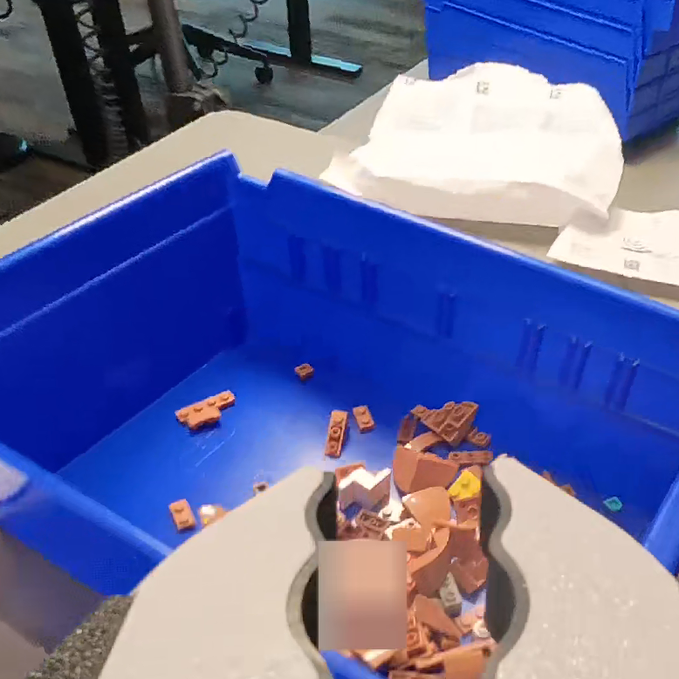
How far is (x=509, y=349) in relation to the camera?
0.344 metres

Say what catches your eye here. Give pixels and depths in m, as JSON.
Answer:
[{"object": "blue bin", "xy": [118, 321], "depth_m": 0.376}, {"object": "paper sheet", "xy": [630, 247], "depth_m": 0.516}, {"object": "white bag", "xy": [483, 139], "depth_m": 0.620}]

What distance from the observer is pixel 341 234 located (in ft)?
1.254

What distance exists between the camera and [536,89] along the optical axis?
2.141 ft

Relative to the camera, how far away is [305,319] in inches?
16.57

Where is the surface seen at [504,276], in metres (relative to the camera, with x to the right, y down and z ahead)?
(0.077, -0.024, 0.333)

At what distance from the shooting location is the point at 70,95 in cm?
245.5

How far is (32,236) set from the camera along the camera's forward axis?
561 millimetres

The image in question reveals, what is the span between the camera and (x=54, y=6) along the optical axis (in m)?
2.325

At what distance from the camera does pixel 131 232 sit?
0.373 metres
